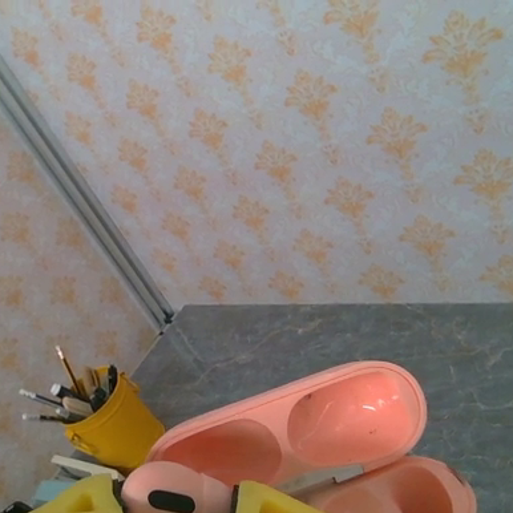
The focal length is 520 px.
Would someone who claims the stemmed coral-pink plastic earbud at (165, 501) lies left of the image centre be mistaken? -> no
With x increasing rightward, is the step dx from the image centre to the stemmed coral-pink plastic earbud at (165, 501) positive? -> no
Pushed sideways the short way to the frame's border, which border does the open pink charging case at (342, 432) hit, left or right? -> right
